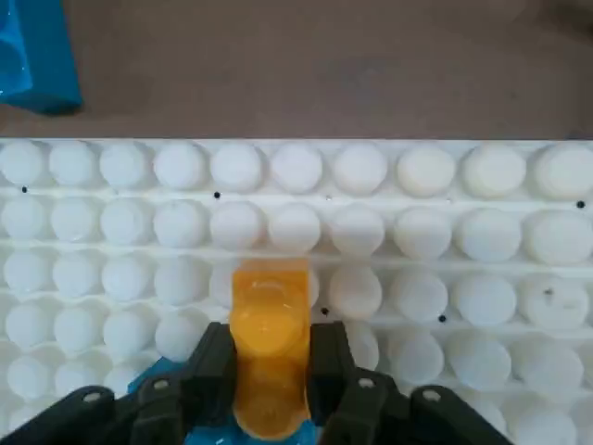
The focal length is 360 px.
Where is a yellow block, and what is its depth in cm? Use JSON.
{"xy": [269, 357], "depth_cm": 12.0}
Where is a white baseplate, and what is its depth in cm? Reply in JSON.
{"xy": [445, 232], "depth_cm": 17.2}
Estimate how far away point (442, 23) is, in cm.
20.0
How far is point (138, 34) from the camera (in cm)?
22.5
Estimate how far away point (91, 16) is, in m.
0.229
